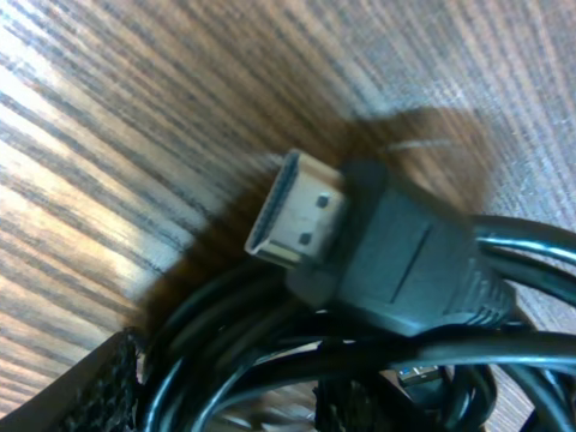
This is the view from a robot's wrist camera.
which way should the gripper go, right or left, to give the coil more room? left
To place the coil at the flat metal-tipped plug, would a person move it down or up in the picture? up
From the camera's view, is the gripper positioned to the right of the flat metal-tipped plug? Nope
